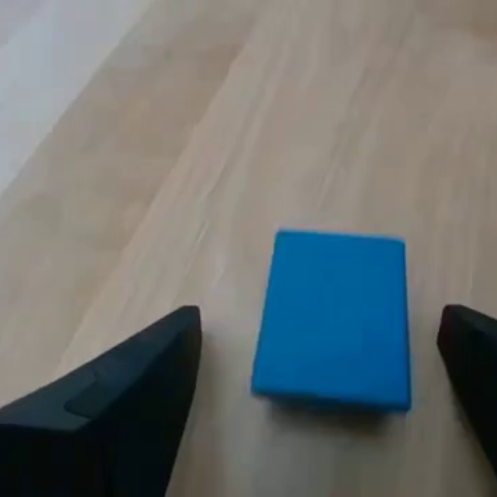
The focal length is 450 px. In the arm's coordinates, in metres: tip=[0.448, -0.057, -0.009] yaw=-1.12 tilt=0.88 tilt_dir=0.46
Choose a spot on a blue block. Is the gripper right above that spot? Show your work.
Blue block: at (332, 320)
Where the gripper would land: (318, 331)
Gap right in the image: about 0.000 m
Gap up in the image: about -0.009 m, ignoring height (the point only appears above the landing spot because of the viewpoint)
Image right, in the arm's axes = (cos(yaw), sin(yaw)) = (cos(-1.12), sin(-1.12)) = (0.436, -0.900)
Image up, in the arm's axes = (-sin(yaw), cos(yaw)) = (0.900, 0.436)
Move = gap right * image right + gap up * image up = 0.000 * (0.436, -0.900) + (-0.009) * (0.900, 0.436) = (-0.008, -0.004) m
Goal = tip + move = (0.448, -0.057) + (-0.008, -0.004) = (0.440, -0.061) m
Length of the move = sqrt((-0.008)^2 + (-0.004)^2) = 0.009 m
Lined up (within 0.02 m)? 0.009 < 0.02, so yes
